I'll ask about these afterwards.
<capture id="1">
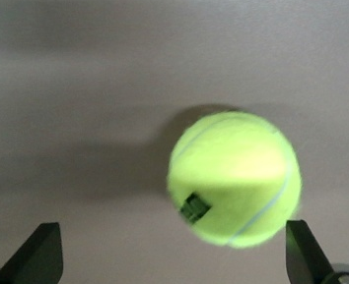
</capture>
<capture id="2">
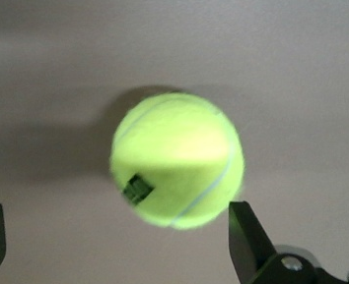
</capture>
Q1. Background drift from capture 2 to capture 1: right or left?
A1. right

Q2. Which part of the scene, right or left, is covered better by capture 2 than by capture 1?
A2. right

